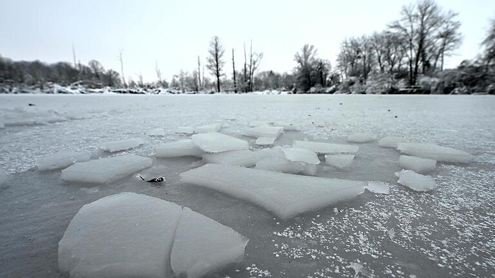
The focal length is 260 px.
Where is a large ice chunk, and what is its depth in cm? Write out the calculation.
Location: (274, 188)
Edges: (181, 177), (361, 192)
Span in pixels = √((361 − 181)² + (192 − 177)²) = 181 px
Actual span ≈ 54.0 cm
Depth = focal length × actual span / span in pixels = 260 × 54.0 / 181 = 77.6 cm
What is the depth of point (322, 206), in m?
0.726
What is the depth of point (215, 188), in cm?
82.8
